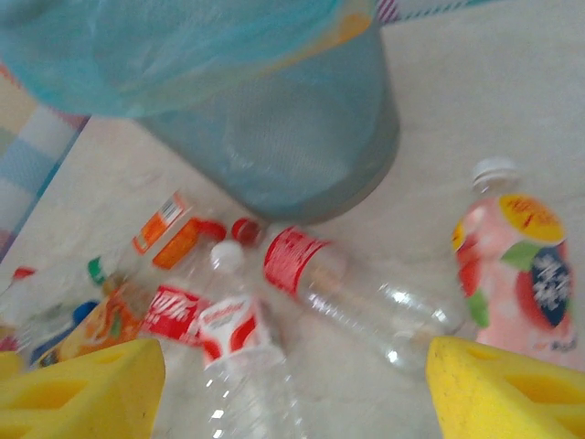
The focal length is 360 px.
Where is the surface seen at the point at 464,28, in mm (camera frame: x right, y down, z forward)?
(207, -225, 417)

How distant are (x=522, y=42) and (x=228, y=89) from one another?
13.30 inches

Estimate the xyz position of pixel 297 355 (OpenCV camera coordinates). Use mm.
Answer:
(8, 121, 322)

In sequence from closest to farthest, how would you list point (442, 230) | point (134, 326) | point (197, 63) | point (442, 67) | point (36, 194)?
point (197, 63) < point (442, 230) < point (134, 326) < point (442, 67) < point (36, 194)

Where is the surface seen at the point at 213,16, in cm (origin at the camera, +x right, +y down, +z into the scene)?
(-3.6, -9.9, 17.4)

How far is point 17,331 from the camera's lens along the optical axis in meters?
0.44

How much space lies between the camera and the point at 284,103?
242mm

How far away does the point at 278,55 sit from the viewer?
0.20 meters

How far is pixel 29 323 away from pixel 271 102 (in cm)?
42.9

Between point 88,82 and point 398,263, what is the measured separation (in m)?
0.27

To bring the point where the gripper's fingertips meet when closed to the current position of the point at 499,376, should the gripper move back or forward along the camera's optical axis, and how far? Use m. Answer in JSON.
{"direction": "back", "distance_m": 0.024}

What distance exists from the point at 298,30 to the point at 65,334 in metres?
0.45

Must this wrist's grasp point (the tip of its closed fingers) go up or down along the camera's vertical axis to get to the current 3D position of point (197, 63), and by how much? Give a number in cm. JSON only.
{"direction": "up", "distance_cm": 11.7}

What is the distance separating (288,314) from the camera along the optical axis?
34.5cm

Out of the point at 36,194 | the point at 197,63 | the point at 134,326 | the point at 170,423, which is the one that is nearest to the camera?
the point at 197,63

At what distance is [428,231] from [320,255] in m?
0.10

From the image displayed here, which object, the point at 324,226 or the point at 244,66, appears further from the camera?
the point at 324,226

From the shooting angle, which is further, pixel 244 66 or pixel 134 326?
pixel 134 326

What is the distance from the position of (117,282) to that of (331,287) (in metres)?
0.28

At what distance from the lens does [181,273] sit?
0.43 meters

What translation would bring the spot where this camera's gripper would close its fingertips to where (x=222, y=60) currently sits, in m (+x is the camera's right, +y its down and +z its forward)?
(-0.036, -0.119, 0.096)

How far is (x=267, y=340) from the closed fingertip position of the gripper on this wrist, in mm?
215

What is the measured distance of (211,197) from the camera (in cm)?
47.5

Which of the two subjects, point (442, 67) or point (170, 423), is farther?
point (442, 67)

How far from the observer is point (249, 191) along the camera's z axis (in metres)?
0.34

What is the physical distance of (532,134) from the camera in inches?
12.64

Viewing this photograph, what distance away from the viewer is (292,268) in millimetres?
301
